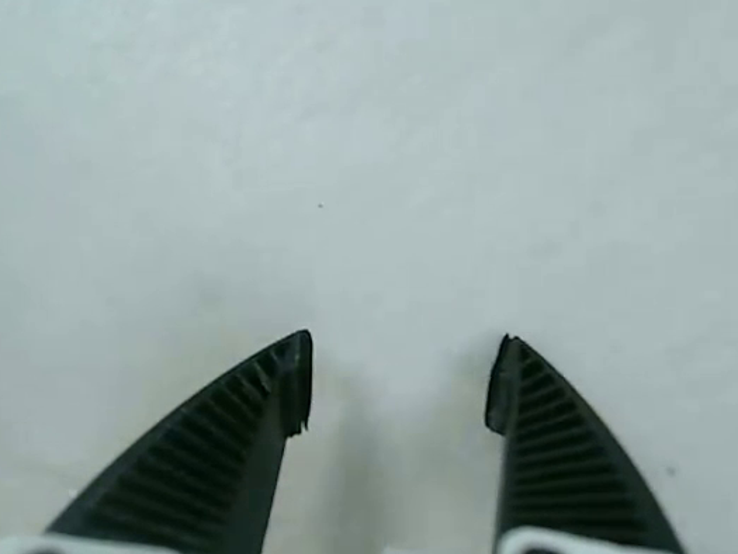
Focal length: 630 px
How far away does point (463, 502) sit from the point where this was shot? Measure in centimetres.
14.2 centimetres
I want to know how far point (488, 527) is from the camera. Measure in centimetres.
13.9 centimetres
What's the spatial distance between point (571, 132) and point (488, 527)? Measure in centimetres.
8.8 centimetres
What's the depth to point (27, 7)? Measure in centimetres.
19.6 centimetres
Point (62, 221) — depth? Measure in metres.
0.186 metres
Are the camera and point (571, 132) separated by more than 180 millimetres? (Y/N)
N
